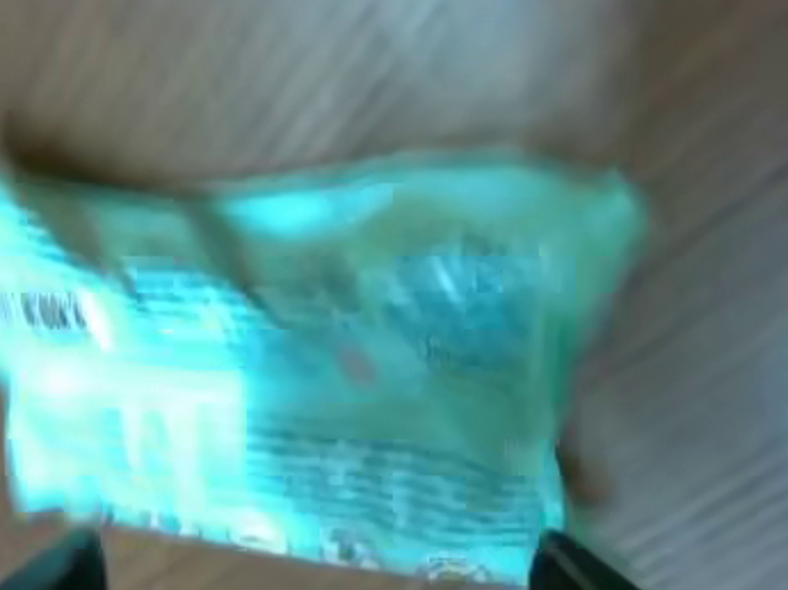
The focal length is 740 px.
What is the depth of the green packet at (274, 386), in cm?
14.9
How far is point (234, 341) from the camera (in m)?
0.139
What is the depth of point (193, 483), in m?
0.153
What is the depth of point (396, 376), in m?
0.134
